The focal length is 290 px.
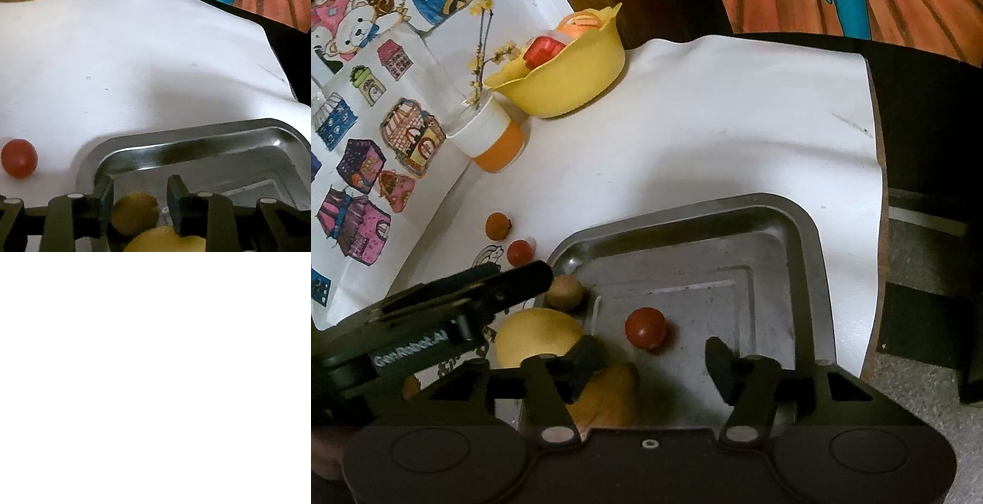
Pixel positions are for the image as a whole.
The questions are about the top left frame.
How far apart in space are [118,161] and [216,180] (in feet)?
0.249

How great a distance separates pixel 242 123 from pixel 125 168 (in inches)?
4.27

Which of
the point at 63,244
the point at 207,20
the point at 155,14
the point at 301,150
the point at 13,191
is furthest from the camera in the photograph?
the point at 207,20

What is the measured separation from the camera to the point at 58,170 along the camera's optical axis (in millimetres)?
186

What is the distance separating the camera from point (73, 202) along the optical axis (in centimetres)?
10.0

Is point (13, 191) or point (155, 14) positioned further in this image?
point (155, 14)

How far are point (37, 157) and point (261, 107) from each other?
225 millimetres

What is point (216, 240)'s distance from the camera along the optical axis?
7.5cm

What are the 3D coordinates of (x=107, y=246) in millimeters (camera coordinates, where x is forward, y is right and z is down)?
(155, -27, 70)

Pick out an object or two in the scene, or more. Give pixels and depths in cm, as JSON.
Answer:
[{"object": "large yellow fruit", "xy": [162, 244], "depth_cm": 12.1}, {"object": "red tomato", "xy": [19, 158], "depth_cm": 16.2}, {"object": "smaller yellow-orange fruit", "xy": [134, 213], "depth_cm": 16.0}]

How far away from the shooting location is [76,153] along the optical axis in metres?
0.199

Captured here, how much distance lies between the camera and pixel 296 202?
0.216 metres

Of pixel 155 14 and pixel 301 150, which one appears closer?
pixel 301 150

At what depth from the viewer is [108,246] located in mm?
157

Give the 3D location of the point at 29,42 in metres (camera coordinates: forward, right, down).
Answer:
(0.262, -0.125, -0.083)

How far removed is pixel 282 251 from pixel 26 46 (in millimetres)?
272

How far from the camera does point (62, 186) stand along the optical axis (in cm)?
18.0

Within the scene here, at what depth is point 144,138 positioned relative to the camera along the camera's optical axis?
20.6cm
